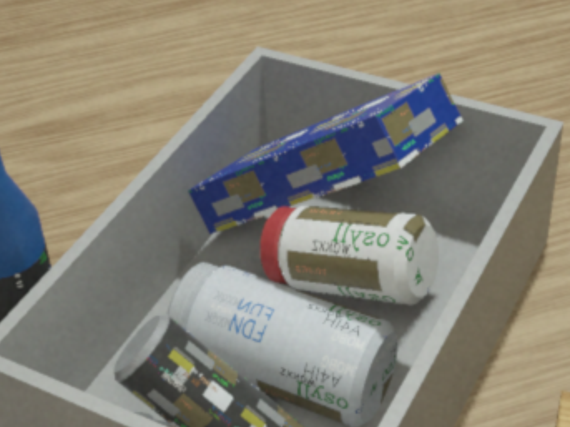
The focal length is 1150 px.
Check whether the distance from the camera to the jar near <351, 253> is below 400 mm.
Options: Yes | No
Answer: No
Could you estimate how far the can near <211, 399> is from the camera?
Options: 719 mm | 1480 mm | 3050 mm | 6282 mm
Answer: 719 mm
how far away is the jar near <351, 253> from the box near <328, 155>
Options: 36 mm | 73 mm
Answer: 73 mm
